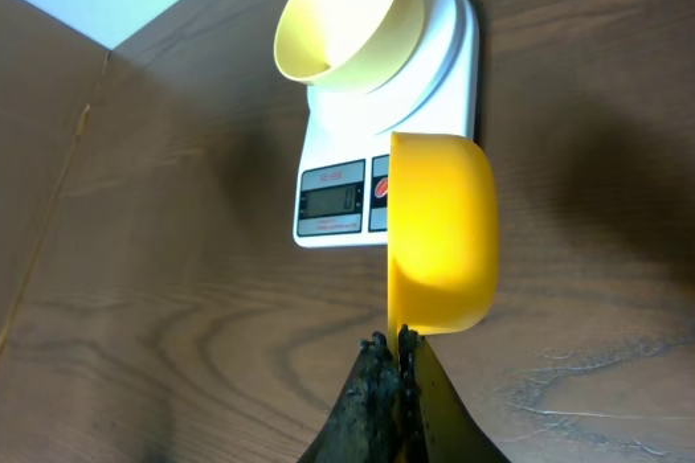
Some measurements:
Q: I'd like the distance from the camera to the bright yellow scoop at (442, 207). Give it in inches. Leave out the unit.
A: 4.3
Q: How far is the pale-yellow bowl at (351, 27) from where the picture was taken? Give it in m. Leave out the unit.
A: 0.337
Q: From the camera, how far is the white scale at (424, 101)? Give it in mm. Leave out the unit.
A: 297
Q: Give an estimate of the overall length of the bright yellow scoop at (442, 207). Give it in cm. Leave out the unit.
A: 5.5
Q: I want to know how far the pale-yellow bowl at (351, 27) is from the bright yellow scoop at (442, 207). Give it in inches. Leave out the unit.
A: 10.8
